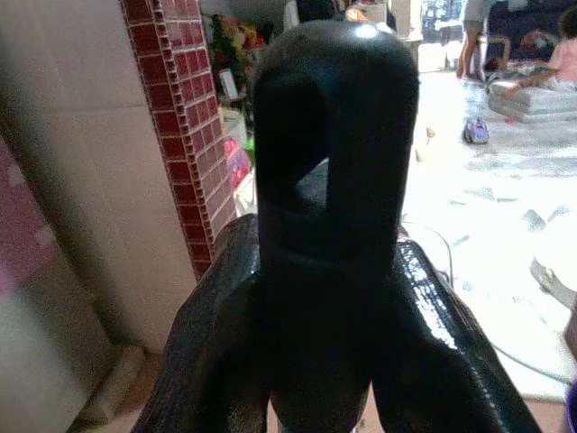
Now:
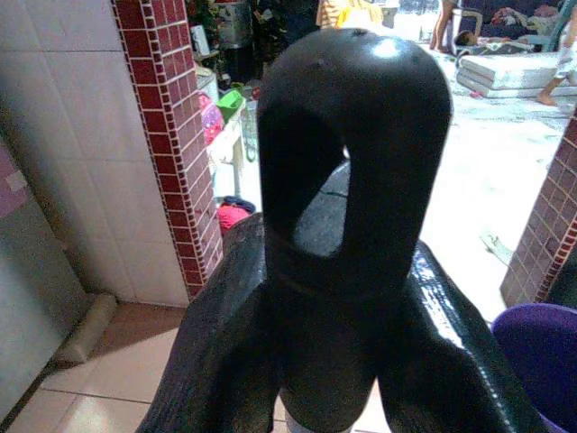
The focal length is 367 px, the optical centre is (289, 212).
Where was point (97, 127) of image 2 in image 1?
[124, 180]
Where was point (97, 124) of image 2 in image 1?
[124, 177]
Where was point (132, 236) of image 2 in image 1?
[159, 287]
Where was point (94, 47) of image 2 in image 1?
[119, 103]
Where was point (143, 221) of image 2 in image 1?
[170, 271]
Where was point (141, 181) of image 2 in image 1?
[166, 231]
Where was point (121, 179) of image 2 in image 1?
[147, 229]
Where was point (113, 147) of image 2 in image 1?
[139, 198]
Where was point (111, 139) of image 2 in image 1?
[137, 191]
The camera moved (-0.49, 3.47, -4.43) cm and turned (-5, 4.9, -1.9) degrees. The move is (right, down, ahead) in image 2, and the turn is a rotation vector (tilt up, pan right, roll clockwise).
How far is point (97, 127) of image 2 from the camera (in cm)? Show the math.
In image 1: (124, 180)
Lens distortion: small
With the camera's turn undone = (124, 180) rotated by (5, -4.9, 1.9) degrees = (84, 139)
Parallax in x = 84 - 97 = -13 px
Pixels from centre = 84 - 289 = -205 px
Depth = (focal length * move right - pixels from centre * move ahead) / parallax = (367 * (-0.49) - (-205) * (-4.43)) / (-13) = (-179.83 - 908.15) / (-13) = -1087.98 / (-13) = 83.7 cm
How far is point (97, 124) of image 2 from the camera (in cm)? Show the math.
In image 1: (124, 177)
Lens distortion: small
With the camera's turn undone = (124, 177) rotated by (5, -4.9, 1.9) degrees = (84, 136)
Parallax in x = 84 - 97 = -13 px
Pixels from centre = 84 - 289 = -205 px
Depth = (focal length * move right - pixels from centre * move ahead) / parallax = (367 * (-0.49) - (-205) * (-4.43)) / (-13) = (-179.83 - 908.15) / (-13) = -1087.98 / (-13) = 83.7 cm
